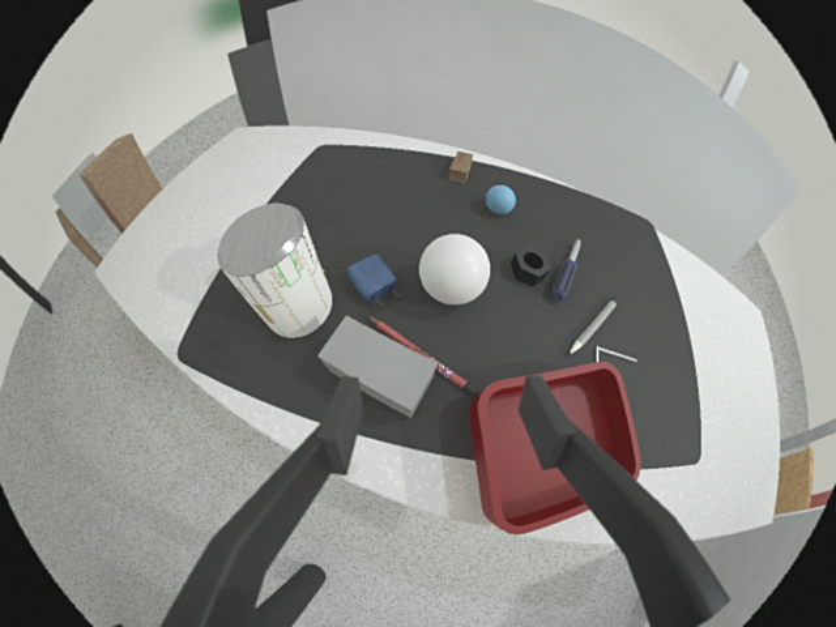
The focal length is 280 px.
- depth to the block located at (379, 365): 20.5 cm
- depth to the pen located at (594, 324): 26.6 cm
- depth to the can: 17.3 cm
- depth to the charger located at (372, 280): 27.1 cm
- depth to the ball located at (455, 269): 22.9 cm
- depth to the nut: 30.5 cm
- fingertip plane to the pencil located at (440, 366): 11.4 cm
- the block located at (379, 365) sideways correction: 4.1 cm to the left
